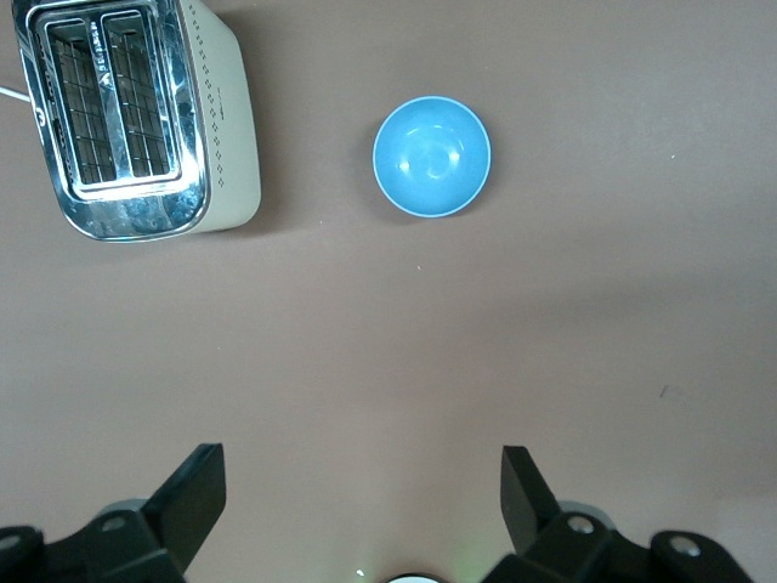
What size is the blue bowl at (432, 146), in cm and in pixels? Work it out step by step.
True size ≈ 13.6 cm
Edge pixels: (431, 96), (431, 216)
Size in pixels = 216 − 96 = 120 px
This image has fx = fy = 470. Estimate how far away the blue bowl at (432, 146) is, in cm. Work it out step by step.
Distance = focal length × true size / size in pixels = 470 × 13.6 / 120 = 53.3 cm
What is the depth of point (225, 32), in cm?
51.5
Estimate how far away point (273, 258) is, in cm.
62.2
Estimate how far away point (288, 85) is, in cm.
58.1
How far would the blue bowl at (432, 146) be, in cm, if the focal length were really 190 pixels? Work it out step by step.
Distance = focal length × true size / size in pixels = 190 × 13.6 / 120 = 21.5 cm
